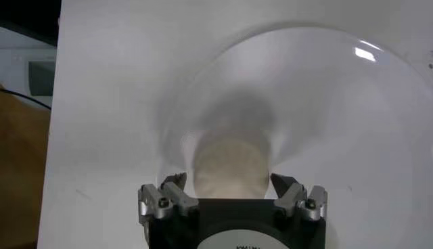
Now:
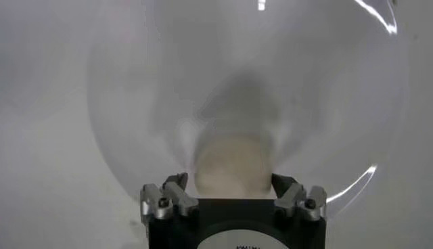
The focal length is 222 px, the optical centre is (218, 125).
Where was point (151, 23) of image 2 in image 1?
[214, 120]
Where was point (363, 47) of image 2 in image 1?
[412, 135]
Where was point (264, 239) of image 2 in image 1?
on the gripper
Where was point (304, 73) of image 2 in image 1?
[356, 160]
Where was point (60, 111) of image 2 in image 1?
[125, 201]
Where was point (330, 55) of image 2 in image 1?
[380, 142]
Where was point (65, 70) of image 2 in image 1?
[132, 161]
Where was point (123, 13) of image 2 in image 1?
[190, 114]
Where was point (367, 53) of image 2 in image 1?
[416, 140]
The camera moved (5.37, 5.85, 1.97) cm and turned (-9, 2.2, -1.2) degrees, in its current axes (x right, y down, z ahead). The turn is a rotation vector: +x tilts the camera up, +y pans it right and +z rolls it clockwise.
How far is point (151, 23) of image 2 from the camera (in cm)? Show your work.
Same point in image 1: (214, 120)
Lens distortion: small
With the camera's turn undone = (214, 120) rotated by (9, -2.2, 1.2) degrees = (206, 84)
Parallax in y = 84 - 23 = 61 px
Pixels from centre = 84 - 125 = -41 px
Depth = (focal length * move down - pixels from centre * move ahead) / parallax = (222 * 5.85 - (-41) * 1.97) / 61 = (1298.7 - (-80.77)) / 61 = 1379.47 / 61 = 22.6 cm
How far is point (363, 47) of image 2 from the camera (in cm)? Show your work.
Same point in image 1: (412, 135)
Lens distortion: small
With the camera's turn undone = (412, 135) rotated by (9, -2.2, 1.2) degrees = (398, 104)
Parallax in y = 104 - 47 = 57 px
Pixels from centre = 104 - 125 = -21 px
Depth = (focal length * move down - pixels from centre * move ahead) / parallax = (222 * 5.85 - (-21) * 1.97) / 57 = (1298.7 - (-41.37)) / 57 = 1340.07 / 57 = 23.5 cm
